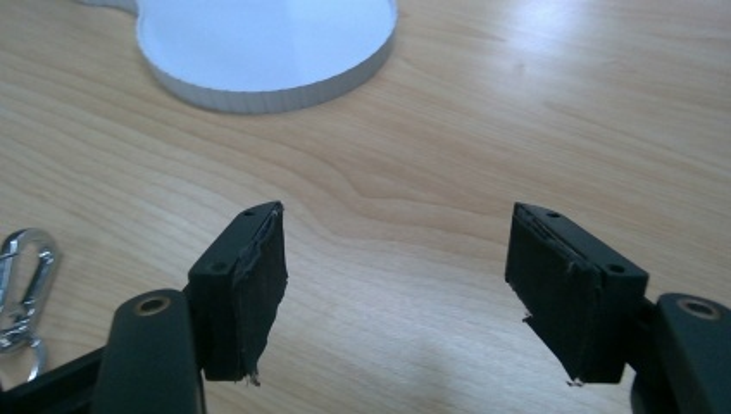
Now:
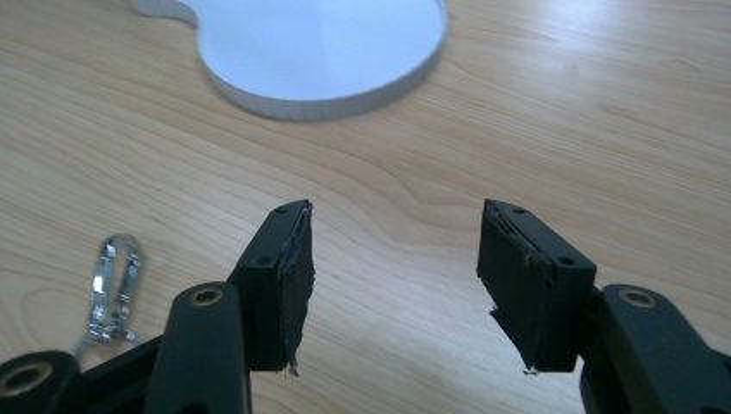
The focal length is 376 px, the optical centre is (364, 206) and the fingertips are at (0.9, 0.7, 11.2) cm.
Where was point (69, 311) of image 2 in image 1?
out of view
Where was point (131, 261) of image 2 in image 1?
[43, 259]
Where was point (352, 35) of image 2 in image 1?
[301, 29]
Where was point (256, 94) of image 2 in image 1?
[197, 85]
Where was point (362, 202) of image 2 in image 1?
[303, 196]
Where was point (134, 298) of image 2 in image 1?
[44, 299]
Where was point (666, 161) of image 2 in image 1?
[605, 156]
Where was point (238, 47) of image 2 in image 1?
[180, 37]
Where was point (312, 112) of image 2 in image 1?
[256, 105]
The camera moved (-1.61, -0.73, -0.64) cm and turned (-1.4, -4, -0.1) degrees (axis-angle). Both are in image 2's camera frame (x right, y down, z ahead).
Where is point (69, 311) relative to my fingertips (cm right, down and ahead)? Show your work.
In image 1: out of view, so can't triangulate
Estimated depth ≈ 16.7 cm
Right of the camera ≈ -13.3 cm
Down from the camera ≈ 4.7 cm
Offset = (right, down, depth) − fingertips = (-13.3, 4.7, 16.7) − (0.9, 0.7, 11.2) = (-14.2, 4.0, 5.5) cm
Between the fingers? no
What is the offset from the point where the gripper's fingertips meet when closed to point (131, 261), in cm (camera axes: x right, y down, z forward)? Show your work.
In image 1: (43, 259)
Lens distortion: small
Without the rotation = (43, 259) rotated by (1.4, 4, 0.1) degrees = (87, 247)
Shift in x = 87 − 131 = -44 px
Pixels from centre = 87 − 364 = -277 px
Depth = (focal length × move right − pixels from centre × move ahead) ÷ shift = (376 × (-1.61) − (-277) × (-0.64)) ÷ (-44) = (-605.36 − 177.28) ÷ (-44) = -782.64 ÷ (-44) = 17.8 cm
Right of the camera = (x − centre x) × depth ÷ focal length = (131 − 364) × 17.8 ÷ 376 = -11.0 cm
Down from the camera = (y − centre y) × depth ÷ focal length = (261 − 206) × 17.8 ÷ 376 = 2.6 cm
Offset = (right, down, depth) − fingertips = (-11.0, 2.6, 17.8) − (0.9, 0.7, 11.2) = (-11.9, 1.9, 6.6) cm
Between the fingers? no
